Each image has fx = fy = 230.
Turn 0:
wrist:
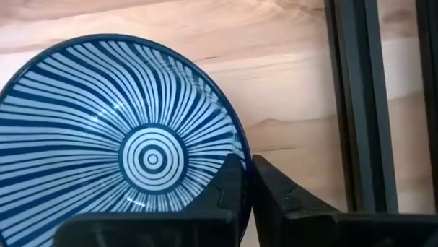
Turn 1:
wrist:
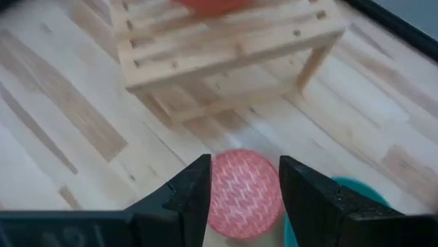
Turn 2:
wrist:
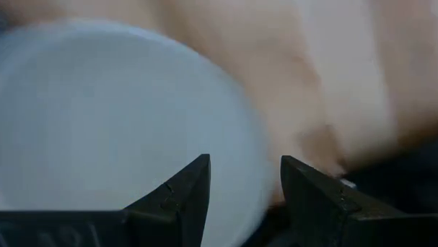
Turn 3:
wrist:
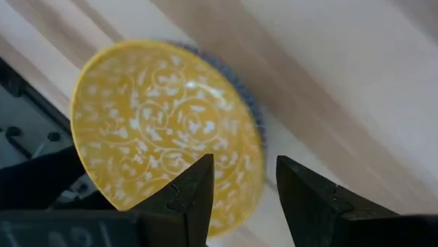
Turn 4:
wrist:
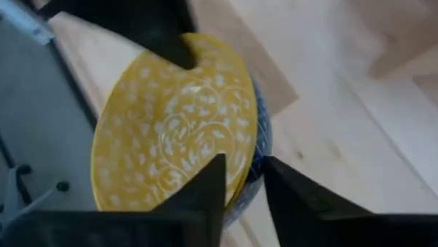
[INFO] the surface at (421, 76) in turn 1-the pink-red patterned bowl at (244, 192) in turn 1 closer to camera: the pink-red patterned bowl at (244, 192) in turn 1
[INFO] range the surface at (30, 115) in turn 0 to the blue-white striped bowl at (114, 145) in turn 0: 4.2 centimeters
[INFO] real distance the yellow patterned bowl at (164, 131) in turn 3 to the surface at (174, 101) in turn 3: 2.7 centimeters
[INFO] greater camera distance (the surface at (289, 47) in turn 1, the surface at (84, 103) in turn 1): the surface at (84, 103) in turn 1
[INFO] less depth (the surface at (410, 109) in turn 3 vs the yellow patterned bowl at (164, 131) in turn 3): the surface at (410, 109) in turn 3
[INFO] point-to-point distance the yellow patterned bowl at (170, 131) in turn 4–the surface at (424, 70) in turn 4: 22.6 centimeters
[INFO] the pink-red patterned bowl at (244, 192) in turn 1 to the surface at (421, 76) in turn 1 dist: 39.4 centimeters
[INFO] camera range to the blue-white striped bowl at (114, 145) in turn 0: 13.4 centimeters
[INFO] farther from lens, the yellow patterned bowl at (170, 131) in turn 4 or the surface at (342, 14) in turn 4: the surface at (342, 14) in turn 4
